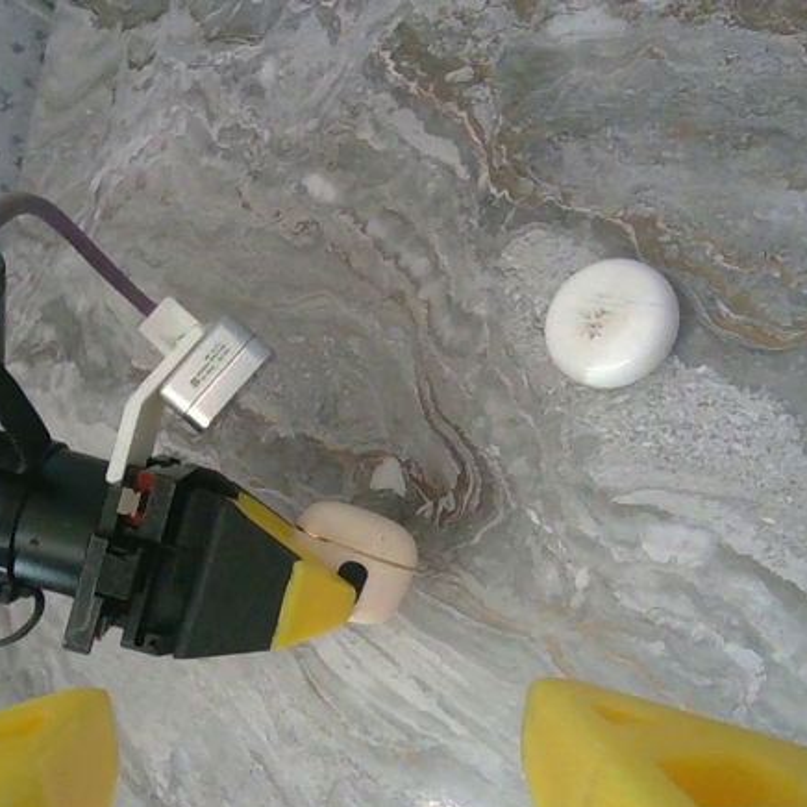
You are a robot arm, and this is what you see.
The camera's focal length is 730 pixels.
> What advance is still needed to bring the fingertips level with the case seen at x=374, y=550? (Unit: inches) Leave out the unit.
6.7
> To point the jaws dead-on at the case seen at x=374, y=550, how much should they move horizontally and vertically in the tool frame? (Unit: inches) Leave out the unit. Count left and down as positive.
[-0.9, 3.6]
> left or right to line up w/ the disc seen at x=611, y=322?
right
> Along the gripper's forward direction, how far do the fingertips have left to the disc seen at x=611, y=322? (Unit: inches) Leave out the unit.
7.6
